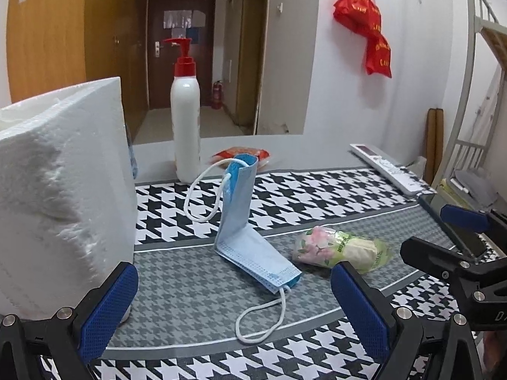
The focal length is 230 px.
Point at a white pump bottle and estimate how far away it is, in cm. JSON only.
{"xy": [186, 120], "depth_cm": 27.5}
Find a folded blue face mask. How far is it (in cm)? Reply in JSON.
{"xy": [247, 234], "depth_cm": 23.7}
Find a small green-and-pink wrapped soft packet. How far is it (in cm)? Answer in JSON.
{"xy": [341, 252], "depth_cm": 18.9}
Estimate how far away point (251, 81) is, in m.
2.507
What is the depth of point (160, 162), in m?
0.381
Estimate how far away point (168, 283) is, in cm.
19.3
